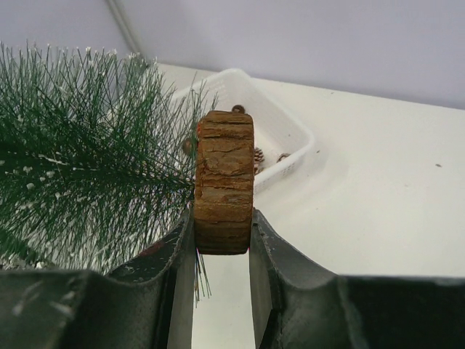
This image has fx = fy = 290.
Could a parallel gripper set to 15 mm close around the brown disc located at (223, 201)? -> no
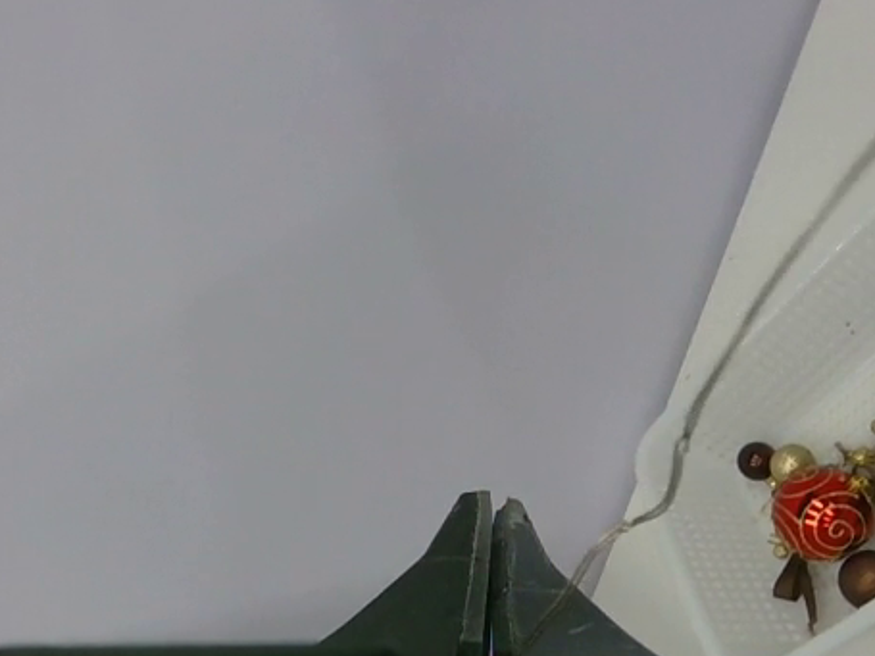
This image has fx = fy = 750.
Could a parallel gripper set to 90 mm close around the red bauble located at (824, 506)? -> yes
